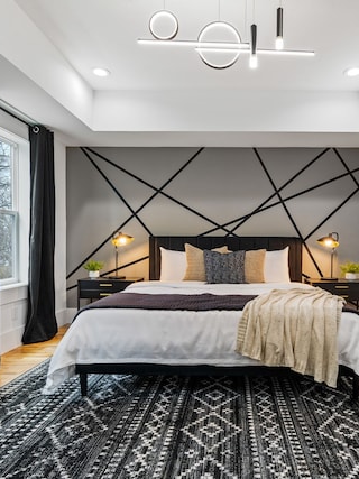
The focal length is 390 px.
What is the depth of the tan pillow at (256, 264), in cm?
444.9
